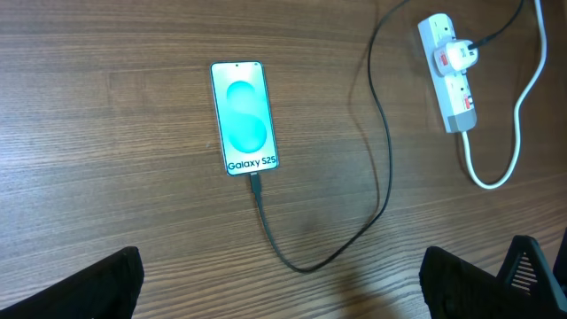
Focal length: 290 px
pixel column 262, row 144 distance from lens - 38 cm.
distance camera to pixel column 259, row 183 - 38 cm.
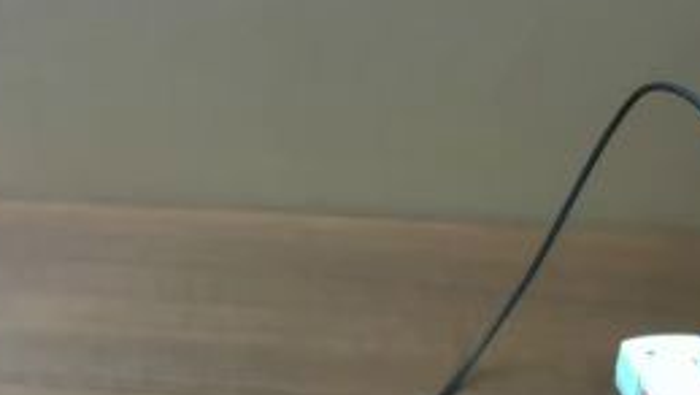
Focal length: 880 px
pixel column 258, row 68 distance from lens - 62 cm.
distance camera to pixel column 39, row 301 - 54 cm.
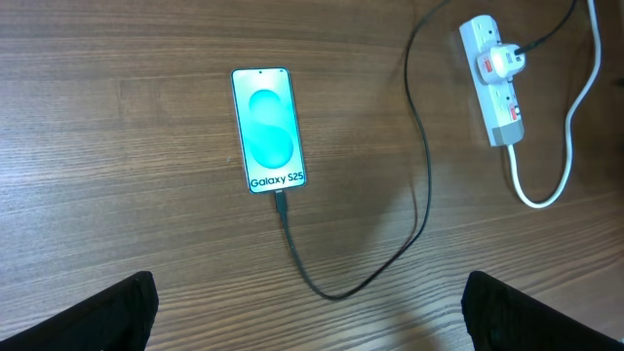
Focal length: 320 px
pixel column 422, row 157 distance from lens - 46 cm.
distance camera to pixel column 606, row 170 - 63 cm.
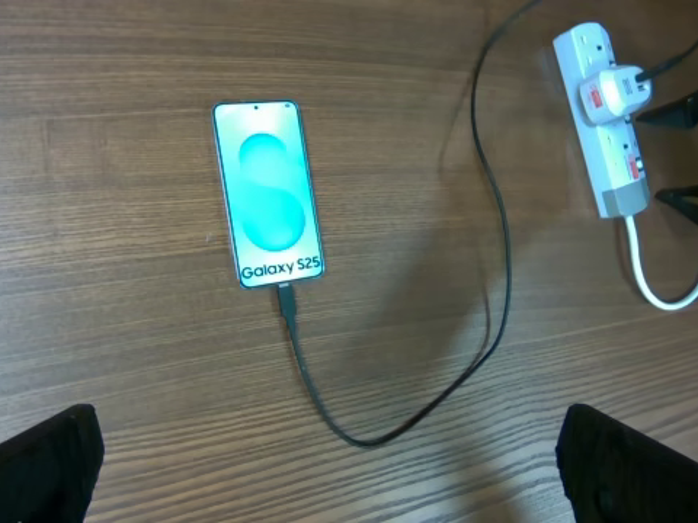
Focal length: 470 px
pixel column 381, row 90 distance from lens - 43 cm.
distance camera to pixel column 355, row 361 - 40 cm.
